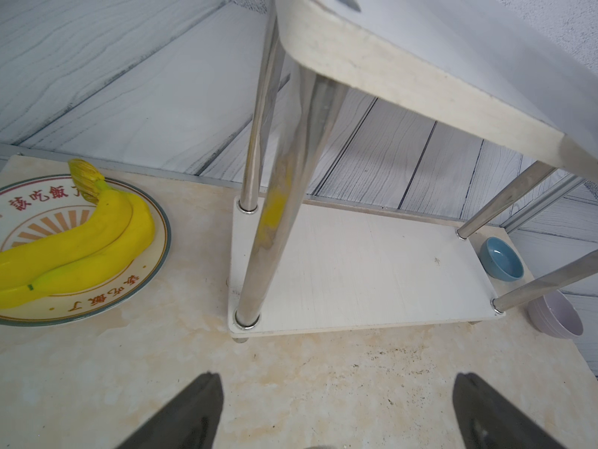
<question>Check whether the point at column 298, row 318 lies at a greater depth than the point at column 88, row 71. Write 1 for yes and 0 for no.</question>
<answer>0</answer>
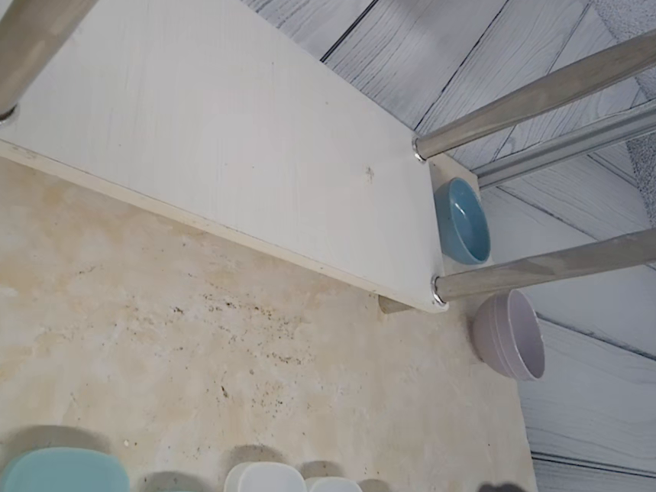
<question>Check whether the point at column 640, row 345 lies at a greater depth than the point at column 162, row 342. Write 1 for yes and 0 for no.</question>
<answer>1</answer>
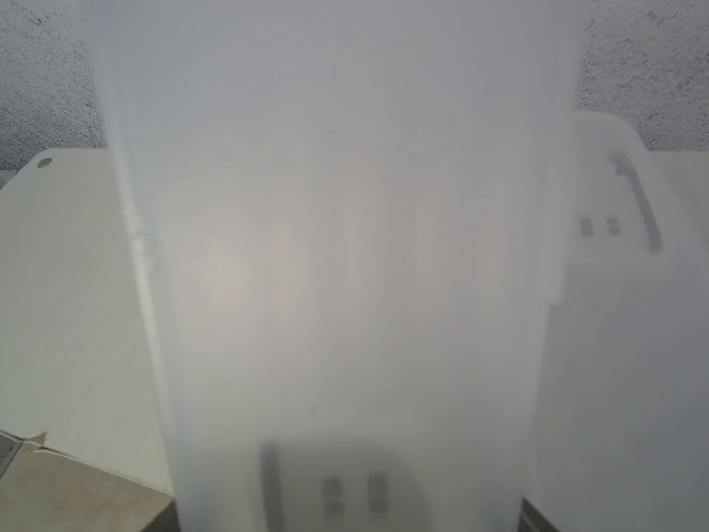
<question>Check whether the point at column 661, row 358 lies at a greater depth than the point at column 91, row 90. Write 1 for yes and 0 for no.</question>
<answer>0</answer>
